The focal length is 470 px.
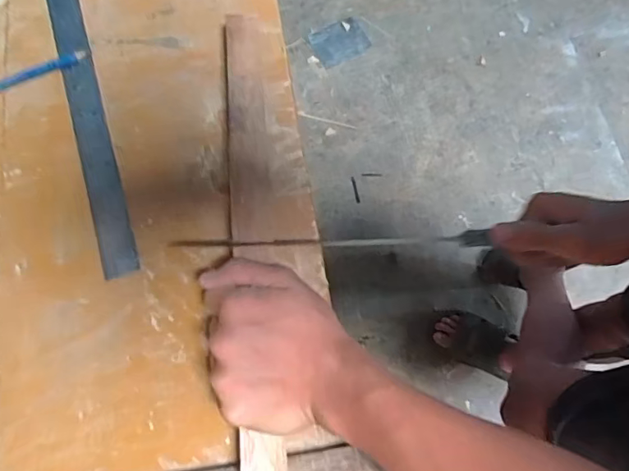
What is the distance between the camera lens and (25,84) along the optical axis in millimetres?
421

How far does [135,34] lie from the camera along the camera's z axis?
0.432 m

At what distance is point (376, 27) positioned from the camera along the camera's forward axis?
1.371m

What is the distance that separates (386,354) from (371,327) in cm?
7.1

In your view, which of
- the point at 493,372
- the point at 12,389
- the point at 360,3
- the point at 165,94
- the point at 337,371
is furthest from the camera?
the point at 360,3

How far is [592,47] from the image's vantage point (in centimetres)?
132.1

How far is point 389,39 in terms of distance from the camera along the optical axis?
1354 millimetres

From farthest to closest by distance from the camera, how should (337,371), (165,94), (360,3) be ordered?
1. (360,3)
2. (165,94)
3. (337,371)

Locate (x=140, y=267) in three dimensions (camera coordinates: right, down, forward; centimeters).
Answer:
(-13.5, 2.4, 37.4)

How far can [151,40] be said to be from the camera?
431 millimetres

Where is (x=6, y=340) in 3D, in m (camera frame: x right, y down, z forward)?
(-0.230, 0.078, 0.365)

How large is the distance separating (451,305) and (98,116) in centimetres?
95.4

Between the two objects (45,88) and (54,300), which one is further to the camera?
(45,88)

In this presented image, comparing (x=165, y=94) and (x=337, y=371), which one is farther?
(x=165, y=94)

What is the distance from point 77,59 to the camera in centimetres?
42.3

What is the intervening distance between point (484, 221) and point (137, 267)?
1.016m

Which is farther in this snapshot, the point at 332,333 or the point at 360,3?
the point at 360,3

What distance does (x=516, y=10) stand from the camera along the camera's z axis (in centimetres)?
136.9

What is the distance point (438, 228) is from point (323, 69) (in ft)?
1.805

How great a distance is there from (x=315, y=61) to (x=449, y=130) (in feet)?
1.398

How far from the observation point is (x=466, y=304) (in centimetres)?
115.7

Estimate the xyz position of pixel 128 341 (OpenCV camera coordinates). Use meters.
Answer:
(-0.138, 0.079, 0.360)

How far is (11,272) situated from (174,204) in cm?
13.4
